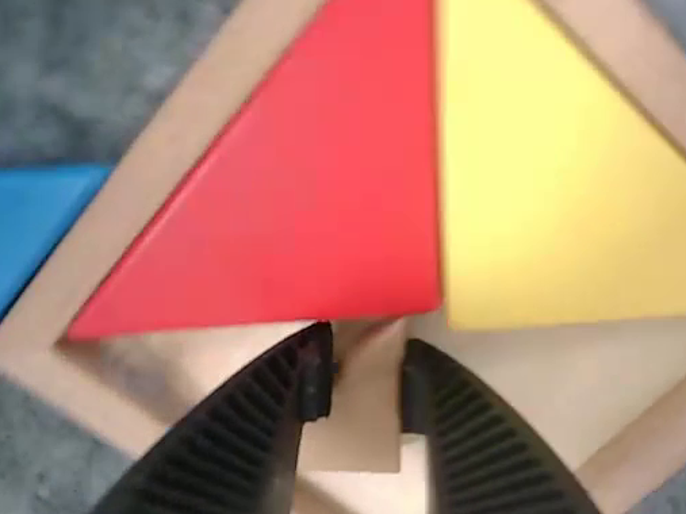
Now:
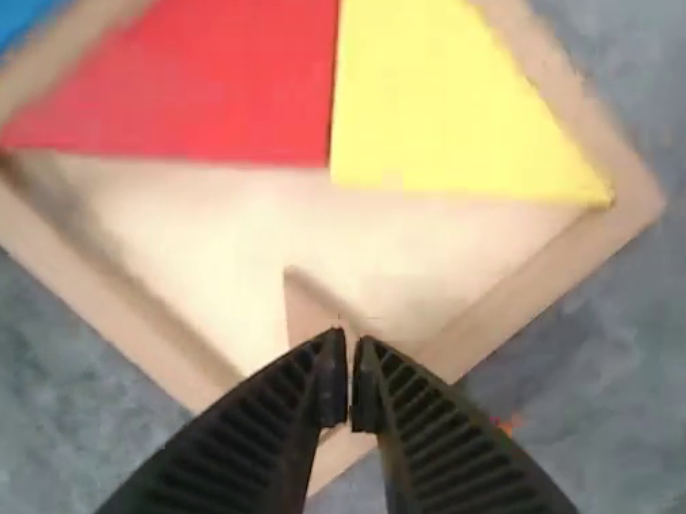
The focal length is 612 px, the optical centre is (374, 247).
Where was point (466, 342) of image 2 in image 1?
[635, 468]
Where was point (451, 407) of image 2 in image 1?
on the gripper
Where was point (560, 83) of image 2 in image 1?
out of view
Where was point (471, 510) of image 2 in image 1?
on the gripper
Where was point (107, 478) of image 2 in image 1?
out of view
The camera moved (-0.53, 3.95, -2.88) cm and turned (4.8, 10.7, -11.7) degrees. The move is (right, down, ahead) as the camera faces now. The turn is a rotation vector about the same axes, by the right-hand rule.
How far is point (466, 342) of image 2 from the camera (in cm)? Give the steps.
Same point in image 1: (635, 468)
Lens distortion: small
Corrected for the turn = (635, 468) rotated by (-4.8, -10.7, 11.7) degrees = (463, 551)
Disparity in y = 551 - 342 = 209 px
Pixels from centre = 551 - 247 = 304 px
Depth = (focal length * move down - pixels from centre * move ahead) / disparity = (612 * 3.95 - 304 * (-2.88)) / 209 = (2417.4 - (-875.52)) / 209 = 3292.92 / 209 = 15.8 cm
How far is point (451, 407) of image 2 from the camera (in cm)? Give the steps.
Same point in image 1: it moves with the camera, so can't triangulate
Depth: about 10.4 cm
